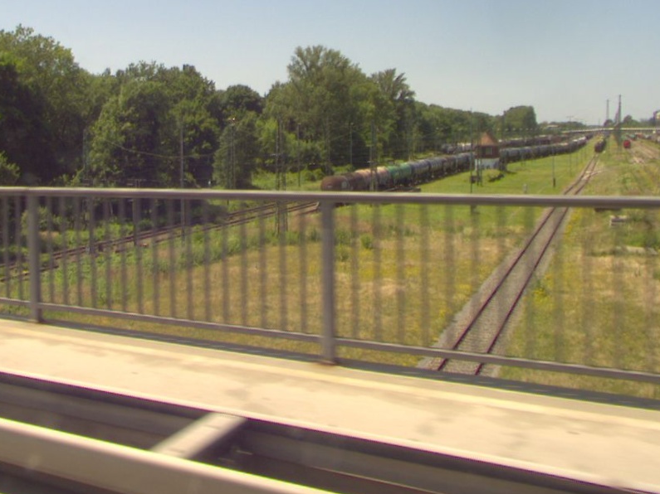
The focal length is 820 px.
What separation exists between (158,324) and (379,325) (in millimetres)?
11295

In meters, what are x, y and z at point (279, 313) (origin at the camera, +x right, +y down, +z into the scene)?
(-2.86, 3.50, 45.34)

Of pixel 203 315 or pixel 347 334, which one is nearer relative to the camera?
pixel 347 334

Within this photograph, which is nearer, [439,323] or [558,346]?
[558,346]

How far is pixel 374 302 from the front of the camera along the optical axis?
1940 inches

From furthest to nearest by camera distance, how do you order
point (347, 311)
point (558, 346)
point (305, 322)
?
point (347, 311)
point (305, 322)
point (558, 346)

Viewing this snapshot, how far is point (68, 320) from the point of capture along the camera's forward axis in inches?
1677

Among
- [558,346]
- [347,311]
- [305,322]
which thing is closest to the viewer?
[558,346]

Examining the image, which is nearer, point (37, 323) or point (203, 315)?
point (37, 323)

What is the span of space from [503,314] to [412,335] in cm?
920

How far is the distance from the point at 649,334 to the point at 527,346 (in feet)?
20.5

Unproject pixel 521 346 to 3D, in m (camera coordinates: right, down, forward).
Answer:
(8.46, 4.26, 40.82)

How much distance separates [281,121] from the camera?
75032 mm

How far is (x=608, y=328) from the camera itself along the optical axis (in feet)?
143

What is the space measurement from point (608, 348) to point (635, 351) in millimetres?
1008

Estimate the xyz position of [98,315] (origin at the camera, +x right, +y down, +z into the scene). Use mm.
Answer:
(-12808, 3750, 44363)

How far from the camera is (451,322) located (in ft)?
152

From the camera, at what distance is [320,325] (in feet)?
141

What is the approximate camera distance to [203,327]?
139 ft

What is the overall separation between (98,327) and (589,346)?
23127mm

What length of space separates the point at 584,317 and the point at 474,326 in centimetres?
542

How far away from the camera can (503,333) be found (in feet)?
146

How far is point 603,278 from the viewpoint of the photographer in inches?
2335
